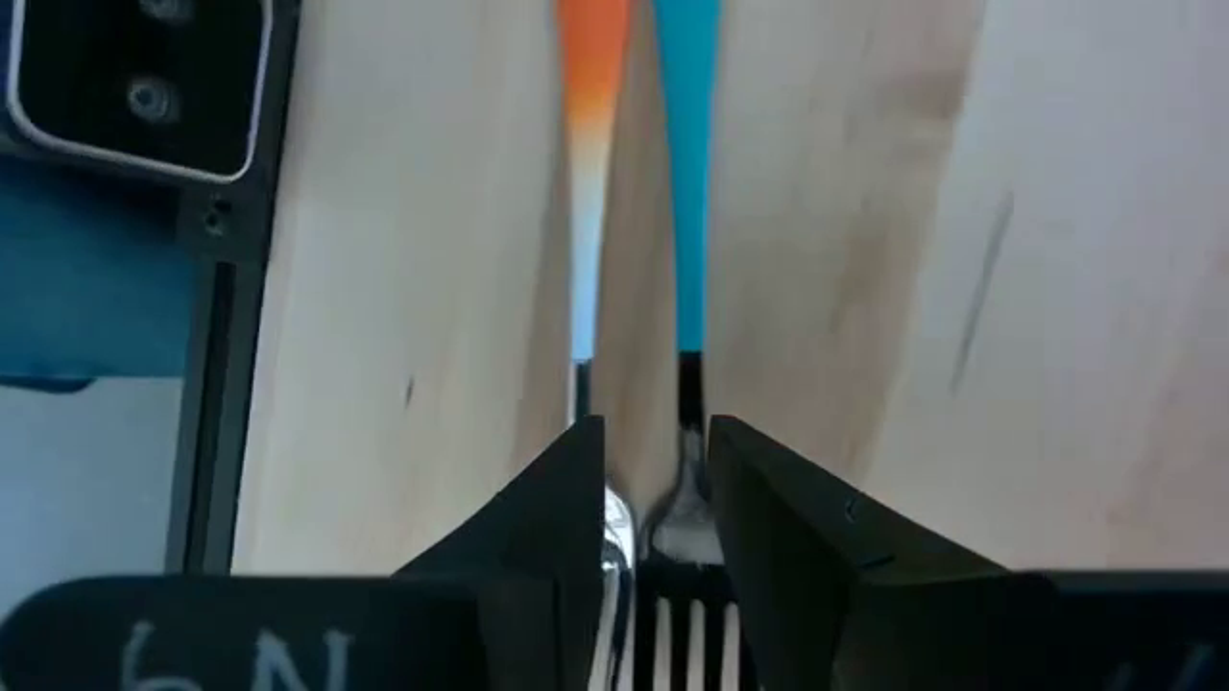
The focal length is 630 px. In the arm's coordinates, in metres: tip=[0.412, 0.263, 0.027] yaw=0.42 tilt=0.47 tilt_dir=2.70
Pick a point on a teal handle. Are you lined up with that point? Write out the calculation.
Teal handle: at (684, 171)
Going straight down, the gripper lands at: (690, 440)
Gap right in the image ≈ -0.001 m
Gap up in the image ≈ 0.052 m
Image right, in the arm's axes = (cos(yaw), sin(yaw)) = (cos(0.42), sin(0.42)) = (0.913, 0.408)
Image up, in the arm's axes = (-sin(yaw), cos(yaw)) = (-0.408, 0.913)
Move = gap right × image right + gap up × image up = -0.001 × (0.913, 0.408) + 0.052 × (-0.408, 0.913) = (-0.022, 0.047) m
Target = tip + move = (0.412, 0.263) + (-0.022, 0.047) = (0.390, 0.310) m
Distance to move = √((-0.022)² + 0.047²) = 0.052 m
Lined up (within 0.02 m)? 0.052 ≥ 0.02, so no
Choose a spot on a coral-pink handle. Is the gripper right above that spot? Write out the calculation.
Coral-pink handle: at (594, 48)
Going straight down, the gripper lands at: (690, 440)
Gap right in the image ≈ -0.019 m
Gap up in the image ≈ 0.078 m
Image right, in the arm's axes = (cos(yaw), sin(yaw)) = (cos(0.42), sin(0.42)) = (0.913, 0.408)
Image up, in the arm's axes = (-sin(yaw), cos(yaw)) = (-0.408, 0.913)
Move = gap right × image right + gap up × image up = -0.019 × (0.913, 0.408) + 0.078 × (-0.408, 0.913) = (-0.049, 0.063) m
Target = tip + move = (0.412, 0.263) + (-0.049, 0.063) = (0.363, 0.326) m
Distance to move = √((-0.049)² + 0.063²) = 0.080 m
Lined up (within 0.02 m)? 0.080 ≥ 0.02, so no
